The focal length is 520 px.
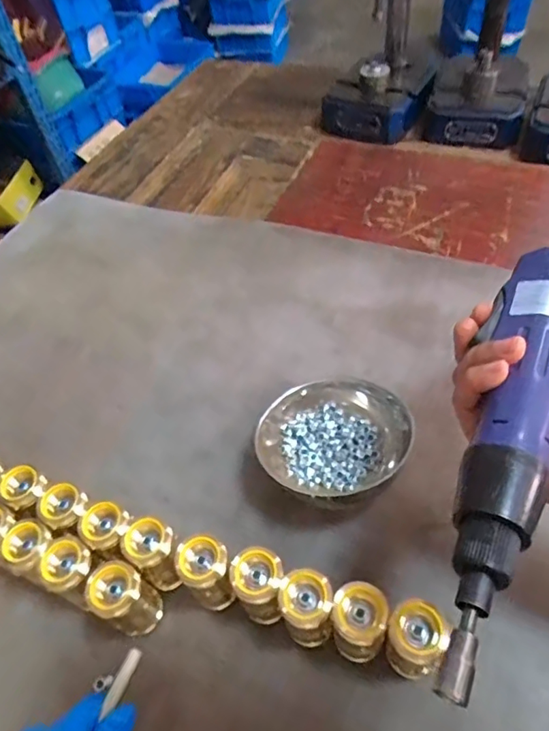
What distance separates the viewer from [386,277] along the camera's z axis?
516 mm

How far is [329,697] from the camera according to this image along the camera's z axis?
0.317 metres

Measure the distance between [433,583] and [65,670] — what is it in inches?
9.84

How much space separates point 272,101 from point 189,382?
54.4 centimetres

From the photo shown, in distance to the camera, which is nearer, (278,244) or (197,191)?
(278,244)

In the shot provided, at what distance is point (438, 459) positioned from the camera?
0.404 metres

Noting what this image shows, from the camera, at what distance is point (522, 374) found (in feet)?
0.853

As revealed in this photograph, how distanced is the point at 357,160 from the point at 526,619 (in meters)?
0.529

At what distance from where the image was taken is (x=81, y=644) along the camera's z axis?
1.152 feet

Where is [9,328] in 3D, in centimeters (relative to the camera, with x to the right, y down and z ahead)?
(-26.0, -3.6, 51.2)

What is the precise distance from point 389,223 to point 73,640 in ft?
1.620

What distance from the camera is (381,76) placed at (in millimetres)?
692

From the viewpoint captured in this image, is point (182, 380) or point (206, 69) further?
point (206, 69)

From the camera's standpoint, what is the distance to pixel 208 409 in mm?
447

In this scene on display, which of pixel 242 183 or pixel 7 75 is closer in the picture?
pixel 242 183

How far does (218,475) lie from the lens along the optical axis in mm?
409

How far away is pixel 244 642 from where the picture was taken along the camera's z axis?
1.097 feet

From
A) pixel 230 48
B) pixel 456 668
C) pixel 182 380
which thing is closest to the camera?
pixel 456 668

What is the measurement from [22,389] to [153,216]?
267 mm

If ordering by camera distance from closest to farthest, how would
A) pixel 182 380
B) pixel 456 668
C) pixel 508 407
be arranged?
1. pixel 456 668
2. pixel 508 407
3. pixel 182 380

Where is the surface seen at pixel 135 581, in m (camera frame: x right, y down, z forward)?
(-0.086, 0.134, 0.322)

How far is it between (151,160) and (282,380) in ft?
1.475

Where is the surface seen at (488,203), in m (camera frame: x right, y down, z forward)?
(0.240, -0.181, 0.584)
